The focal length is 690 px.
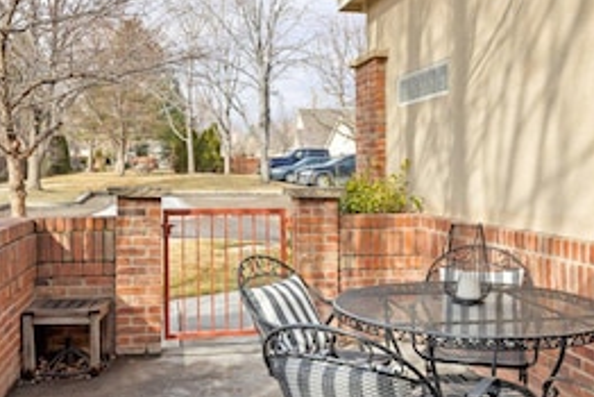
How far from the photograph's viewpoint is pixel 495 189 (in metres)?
5.04

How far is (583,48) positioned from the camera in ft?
12.8

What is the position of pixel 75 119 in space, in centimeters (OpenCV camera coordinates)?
(-713, -260, 2219)

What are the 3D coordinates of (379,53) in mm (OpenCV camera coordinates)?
(891, -1558, 7255)

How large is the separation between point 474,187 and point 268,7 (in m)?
20.9

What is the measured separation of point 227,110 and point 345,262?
23.6 m

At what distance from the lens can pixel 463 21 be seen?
18.0ft

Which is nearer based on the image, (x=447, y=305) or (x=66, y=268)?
(x=447, y=305)

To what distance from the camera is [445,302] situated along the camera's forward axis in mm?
3630

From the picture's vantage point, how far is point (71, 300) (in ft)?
18.0

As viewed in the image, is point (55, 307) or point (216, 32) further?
point (216, 32)

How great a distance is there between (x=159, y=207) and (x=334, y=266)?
160 cm

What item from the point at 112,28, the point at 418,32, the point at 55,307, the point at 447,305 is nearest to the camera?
the point at 447,305

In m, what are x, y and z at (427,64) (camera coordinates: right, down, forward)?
(1.21, -1.24, 6.26)

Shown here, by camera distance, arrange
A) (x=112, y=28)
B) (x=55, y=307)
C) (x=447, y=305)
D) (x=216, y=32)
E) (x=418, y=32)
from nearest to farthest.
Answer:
(x=447, y=305), (x=55, y=307), (x=418, y=32), (x=112, y=28), (x=216, y=32)

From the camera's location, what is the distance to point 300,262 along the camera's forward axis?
6028 millimetres

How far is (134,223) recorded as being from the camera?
5.62 m

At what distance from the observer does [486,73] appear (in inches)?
202

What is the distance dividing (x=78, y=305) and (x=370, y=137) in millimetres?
3563

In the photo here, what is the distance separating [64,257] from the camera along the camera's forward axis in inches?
219

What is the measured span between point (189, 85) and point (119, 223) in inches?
881

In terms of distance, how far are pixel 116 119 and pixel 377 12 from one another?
1990 cm
